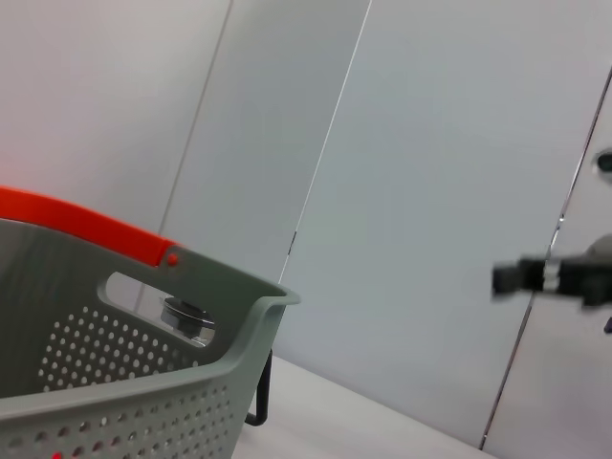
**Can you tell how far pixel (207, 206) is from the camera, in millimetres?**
722 mm

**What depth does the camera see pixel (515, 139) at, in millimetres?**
897 mm

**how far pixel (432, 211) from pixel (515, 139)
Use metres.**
0.165 m

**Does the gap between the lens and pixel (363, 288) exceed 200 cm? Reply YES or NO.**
NO

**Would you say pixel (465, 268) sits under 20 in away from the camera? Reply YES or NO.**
NO

